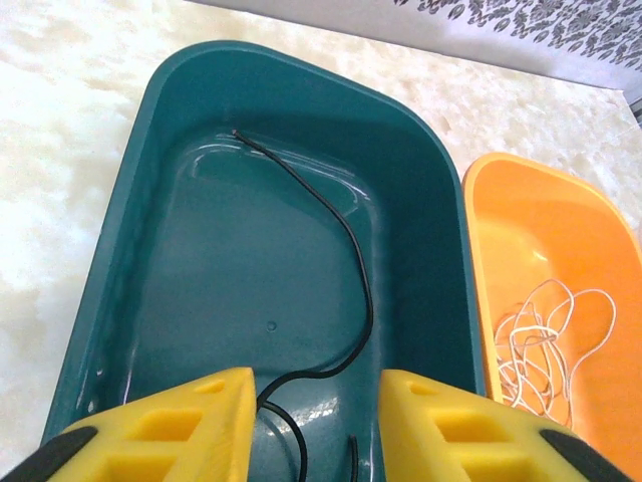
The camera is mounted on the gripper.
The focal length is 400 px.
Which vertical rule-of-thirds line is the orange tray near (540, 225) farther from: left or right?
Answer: left
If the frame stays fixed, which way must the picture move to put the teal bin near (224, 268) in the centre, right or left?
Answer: right
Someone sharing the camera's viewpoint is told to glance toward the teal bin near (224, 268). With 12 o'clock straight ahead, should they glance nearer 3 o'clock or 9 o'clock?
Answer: 9 o'clock
